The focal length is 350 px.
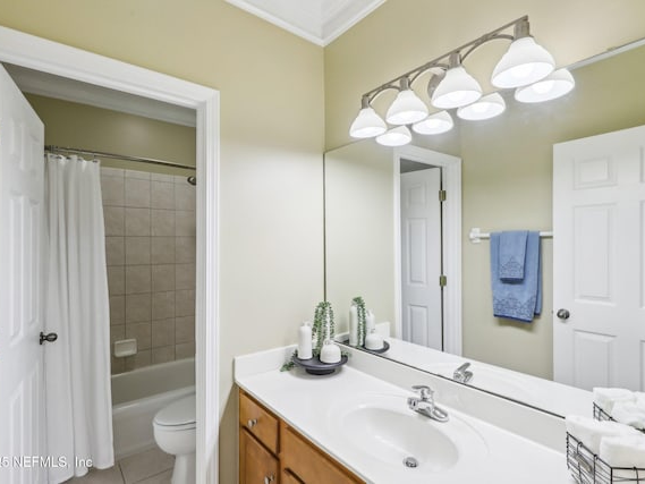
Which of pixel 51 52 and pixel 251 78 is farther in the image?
pixel 251 78

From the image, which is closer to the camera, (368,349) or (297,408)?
(297,408)

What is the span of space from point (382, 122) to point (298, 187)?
535mm

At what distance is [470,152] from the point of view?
129 centimetres

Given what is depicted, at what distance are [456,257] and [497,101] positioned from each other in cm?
57

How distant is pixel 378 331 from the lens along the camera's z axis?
1669 mm

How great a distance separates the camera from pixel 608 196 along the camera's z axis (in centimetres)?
95

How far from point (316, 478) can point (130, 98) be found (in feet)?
8.73

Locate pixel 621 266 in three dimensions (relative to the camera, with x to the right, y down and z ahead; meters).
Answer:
(0.81, 0.07, 0.94)

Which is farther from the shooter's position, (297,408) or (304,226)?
(304,226)

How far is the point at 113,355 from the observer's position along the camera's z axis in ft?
9.12

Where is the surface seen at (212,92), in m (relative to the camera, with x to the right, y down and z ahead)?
(-0.47, -0.65, 1.53)

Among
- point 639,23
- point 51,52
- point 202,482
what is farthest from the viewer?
point 202,482

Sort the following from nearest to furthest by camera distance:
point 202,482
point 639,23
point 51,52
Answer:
point 639,23 < point 51,52 < point 202,482

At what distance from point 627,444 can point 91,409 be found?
2559 millimetres

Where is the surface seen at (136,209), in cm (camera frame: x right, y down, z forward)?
(-150, -27, 287)

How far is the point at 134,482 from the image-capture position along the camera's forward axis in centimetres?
208

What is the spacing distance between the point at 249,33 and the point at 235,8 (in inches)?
4.4

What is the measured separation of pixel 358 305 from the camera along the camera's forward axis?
5.72 feet

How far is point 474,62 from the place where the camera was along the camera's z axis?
1247mm

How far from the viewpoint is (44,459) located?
187 cm

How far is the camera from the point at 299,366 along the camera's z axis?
1.67 metres

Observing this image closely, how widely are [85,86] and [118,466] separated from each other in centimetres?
246
